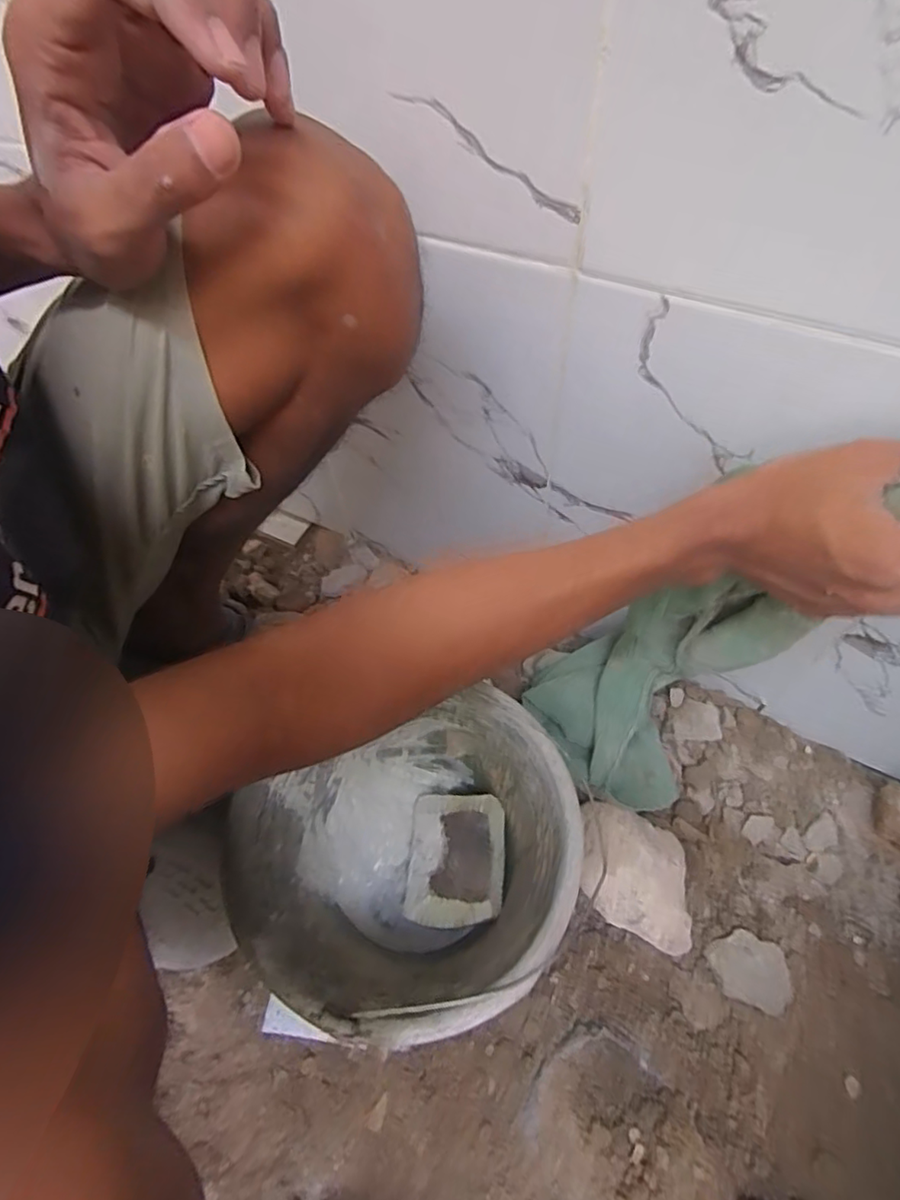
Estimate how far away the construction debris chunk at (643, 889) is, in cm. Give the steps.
Opposite edges: (585, 802), (687, 954)
Physical span: about 16.4 cm
Span in pixels = sqrt((687 - 585)^2 + (954 - 802)^2) = 183 px
Focal length: about 580 px
Distance from the camera = focal length * physical span / span in pixels = 580 * 16.4 / 183 = 52.0 cm
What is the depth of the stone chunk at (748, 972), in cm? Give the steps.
Opposite edges: (705, 949), (793, 992)
Physical span: about 8.6 cm
Span in pixels = sqrt((793 - 705)^2 + (992 - 949)^2) = 98 px
Distance from the camera = focal length * physical span / span in pixels = 580 * 8.6 / 98 = 50.9 cm
